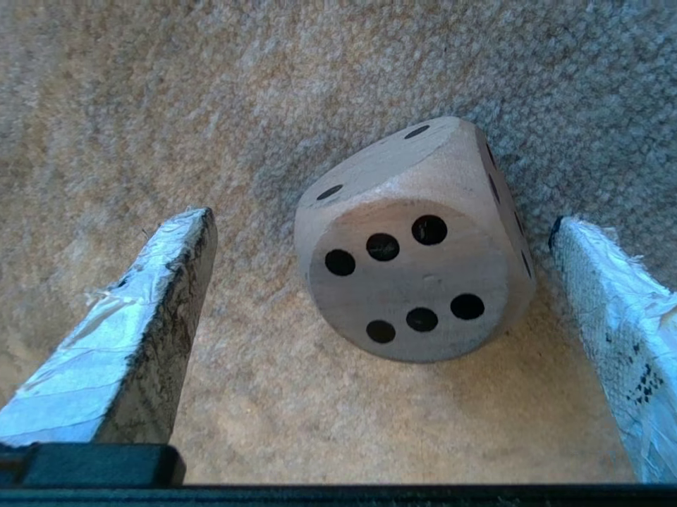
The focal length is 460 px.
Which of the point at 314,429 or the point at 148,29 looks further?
the point at 314,429

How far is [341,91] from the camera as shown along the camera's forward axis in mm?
135

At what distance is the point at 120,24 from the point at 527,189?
0.137m

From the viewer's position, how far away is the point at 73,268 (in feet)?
0.647

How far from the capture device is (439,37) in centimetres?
12.3

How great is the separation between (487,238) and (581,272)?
0.124ft

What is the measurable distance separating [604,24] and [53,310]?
0.782 ft

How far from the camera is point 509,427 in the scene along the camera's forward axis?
17.3cm

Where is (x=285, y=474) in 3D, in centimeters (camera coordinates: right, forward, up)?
(-2.6, 22.0, -10.8)

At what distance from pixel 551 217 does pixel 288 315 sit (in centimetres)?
10.0

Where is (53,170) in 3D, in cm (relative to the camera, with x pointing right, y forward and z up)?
(-11.0, 17.7, 3.2)

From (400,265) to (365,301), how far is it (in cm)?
1.3

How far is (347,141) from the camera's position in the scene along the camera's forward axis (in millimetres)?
142

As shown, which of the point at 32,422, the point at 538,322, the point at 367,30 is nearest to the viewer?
the point at 32,422

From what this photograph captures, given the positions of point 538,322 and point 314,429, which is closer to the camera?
point 538,322

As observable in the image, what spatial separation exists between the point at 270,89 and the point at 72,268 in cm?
12.4

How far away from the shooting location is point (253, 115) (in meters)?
0.146

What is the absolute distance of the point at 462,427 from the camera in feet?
0.585

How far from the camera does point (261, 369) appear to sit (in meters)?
0.193

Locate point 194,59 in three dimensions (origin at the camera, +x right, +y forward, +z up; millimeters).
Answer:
(-45, 143, 61)

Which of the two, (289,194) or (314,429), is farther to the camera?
(314,429)

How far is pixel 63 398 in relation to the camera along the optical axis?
0.250 ft

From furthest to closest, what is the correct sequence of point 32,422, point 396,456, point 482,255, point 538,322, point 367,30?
point 396,456, point 538,322, point 367,30, point 482,255, point 32,422
